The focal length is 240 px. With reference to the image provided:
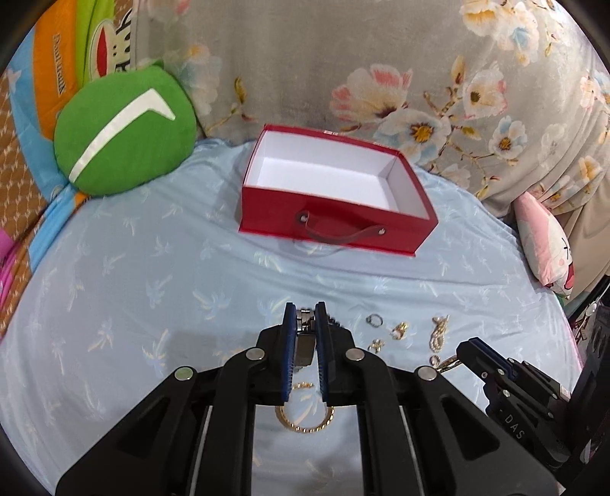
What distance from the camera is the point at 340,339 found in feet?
0.287

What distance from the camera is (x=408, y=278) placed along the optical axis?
14.49 inches

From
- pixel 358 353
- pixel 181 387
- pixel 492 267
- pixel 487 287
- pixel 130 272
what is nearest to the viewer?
pixel 181 387

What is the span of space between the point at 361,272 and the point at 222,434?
339mm

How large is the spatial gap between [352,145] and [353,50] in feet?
0.756

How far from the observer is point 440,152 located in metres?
0.575

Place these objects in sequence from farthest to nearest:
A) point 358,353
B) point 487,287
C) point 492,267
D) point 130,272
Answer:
point 492,267, point 487,287, point 130,272, point 358,353

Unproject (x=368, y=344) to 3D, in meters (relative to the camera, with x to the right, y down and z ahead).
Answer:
(0.082, 0.124, 0.276)

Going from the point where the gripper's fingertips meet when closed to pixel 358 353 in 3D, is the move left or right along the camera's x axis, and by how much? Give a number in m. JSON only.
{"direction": "right", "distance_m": 0.019}

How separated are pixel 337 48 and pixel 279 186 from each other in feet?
1.107

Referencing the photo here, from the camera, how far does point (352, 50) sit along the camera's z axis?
36.1 centimetres

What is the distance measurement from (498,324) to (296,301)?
410 millimetres

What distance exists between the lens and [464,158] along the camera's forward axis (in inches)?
21.96

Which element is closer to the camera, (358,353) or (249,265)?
(358,353)

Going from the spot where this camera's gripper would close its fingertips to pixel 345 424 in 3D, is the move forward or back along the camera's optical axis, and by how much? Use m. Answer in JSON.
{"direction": "forward", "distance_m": 0.069}

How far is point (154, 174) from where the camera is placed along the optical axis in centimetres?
42.1

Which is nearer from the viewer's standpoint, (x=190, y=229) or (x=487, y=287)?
(x=190, y=229)

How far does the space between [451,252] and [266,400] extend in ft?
1.718

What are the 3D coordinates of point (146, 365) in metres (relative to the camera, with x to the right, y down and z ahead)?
(-0.179, 0.132, 0.195)

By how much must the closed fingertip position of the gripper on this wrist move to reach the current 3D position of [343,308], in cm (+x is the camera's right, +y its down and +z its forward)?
(5.3, 4.7, 17.7)

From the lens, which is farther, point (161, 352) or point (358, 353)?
point (161, 352)

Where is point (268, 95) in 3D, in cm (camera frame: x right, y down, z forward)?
(-8.5, -35.5, 46.2)

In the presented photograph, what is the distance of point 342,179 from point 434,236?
0.825ft

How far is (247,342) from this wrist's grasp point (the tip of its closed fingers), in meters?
0.155

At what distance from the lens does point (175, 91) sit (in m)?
0.398

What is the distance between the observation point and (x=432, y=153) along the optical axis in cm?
58.3

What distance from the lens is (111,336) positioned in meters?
0.201
